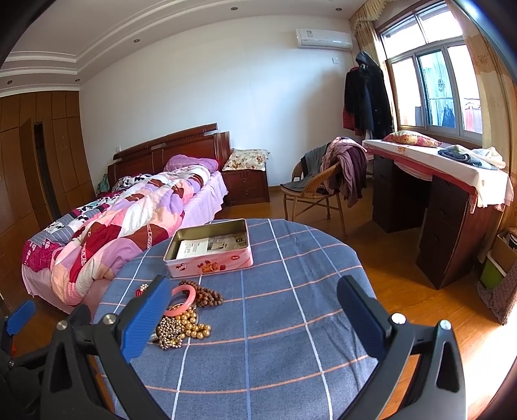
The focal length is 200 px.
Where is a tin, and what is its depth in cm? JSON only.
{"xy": [210, 263], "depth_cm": 40.7}
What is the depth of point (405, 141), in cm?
100.6
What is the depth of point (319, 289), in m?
0.320
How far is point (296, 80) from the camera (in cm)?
211.5
